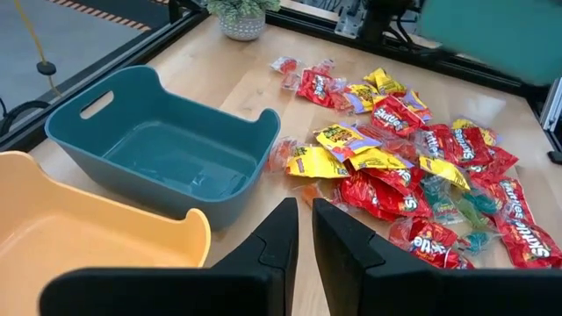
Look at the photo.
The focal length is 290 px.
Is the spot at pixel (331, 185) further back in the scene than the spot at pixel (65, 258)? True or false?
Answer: True
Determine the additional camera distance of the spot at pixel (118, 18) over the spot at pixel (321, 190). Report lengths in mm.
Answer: Approximately 1900 millimeters
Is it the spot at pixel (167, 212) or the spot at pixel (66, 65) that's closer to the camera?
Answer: The spot at pixel (167, 212)
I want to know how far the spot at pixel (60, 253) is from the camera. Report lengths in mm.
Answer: Approximately 258 millimeters
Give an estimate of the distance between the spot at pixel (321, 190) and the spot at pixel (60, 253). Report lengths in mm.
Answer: Approximately 271 millimeters
